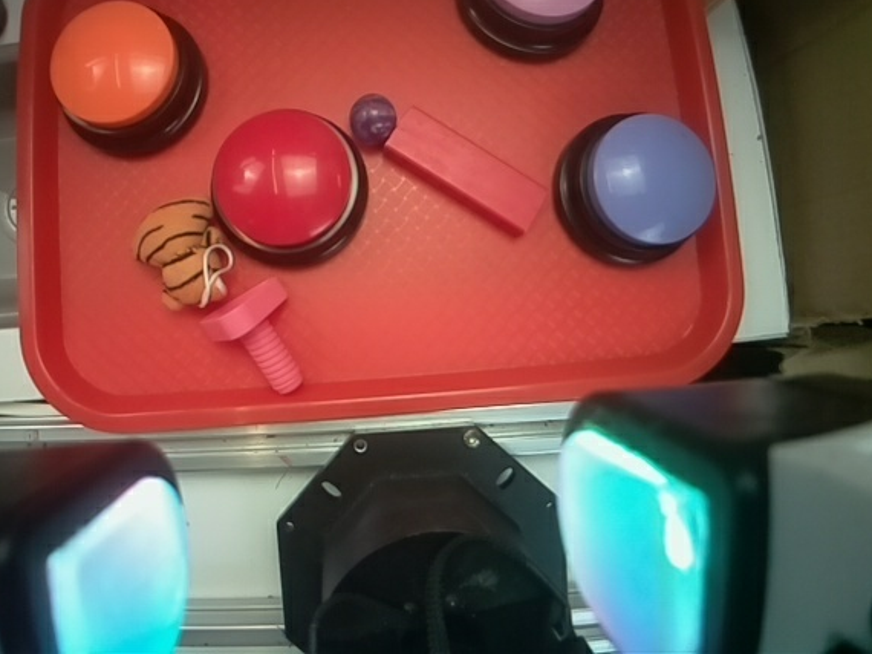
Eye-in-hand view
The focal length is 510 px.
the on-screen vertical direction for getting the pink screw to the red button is up
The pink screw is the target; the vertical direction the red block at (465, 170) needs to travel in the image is down.
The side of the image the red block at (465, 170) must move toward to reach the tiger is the left.
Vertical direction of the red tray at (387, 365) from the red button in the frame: down
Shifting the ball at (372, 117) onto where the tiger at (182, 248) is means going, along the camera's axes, 9.7 centimeters left, 7.0 centimeters down and 0.8 centimeters back.
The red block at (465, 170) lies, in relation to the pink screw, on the right side of it in the image.
